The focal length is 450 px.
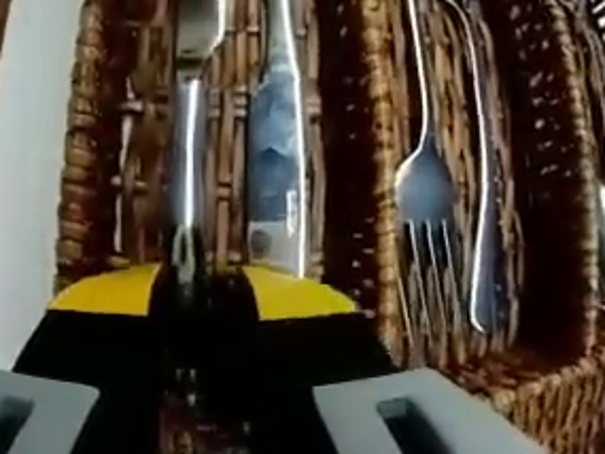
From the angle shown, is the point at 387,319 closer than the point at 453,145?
Yes

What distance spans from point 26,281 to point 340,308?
0.11m

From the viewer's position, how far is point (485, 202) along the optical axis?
0.17 metres

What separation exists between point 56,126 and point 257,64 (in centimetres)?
7.9

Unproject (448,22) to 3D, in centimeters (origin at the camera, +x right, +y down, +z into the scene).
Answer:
(6.6, -8.1, 17.1)

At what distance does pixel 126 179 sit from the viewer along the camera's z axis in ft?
0.47

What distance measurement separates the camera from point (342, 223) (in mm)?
149

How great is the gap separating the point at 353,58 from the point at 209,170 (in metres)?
0.06

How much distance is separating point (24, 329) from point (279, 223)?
98 millimetres

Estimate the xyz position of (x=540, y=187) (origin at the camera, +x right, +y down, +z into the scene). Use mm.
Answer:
(94, -7, 160)

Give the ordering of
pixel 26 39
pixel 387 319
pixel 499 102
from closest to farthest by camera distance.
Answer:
pixel 387 319, pixel 26 39, pixel 499 102

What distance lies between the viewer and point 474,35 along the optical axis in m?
0.17

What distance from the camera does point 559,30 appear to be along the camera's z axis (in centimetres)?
14.0

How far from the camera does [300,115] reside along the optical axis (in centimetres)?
15.4

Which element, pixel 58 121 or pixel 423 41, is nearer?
pixel 58 121

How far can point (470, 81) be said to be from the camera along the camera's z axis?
0.561 ft

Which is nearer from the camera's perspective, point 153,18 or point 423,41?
point 153,18

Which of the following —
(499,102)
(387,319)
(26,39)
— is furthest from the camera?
(499,102)

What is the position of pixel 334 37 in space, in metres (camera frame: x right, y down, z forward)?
(0.013, -0.067, 0.153)

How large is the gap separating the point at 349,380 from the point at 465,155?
0.386 ft

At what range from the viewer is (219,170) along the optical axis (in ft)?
0.49

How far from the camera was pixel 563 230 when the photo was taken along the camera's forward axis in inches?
5.84

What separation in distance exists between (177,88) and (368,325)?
10.3cm
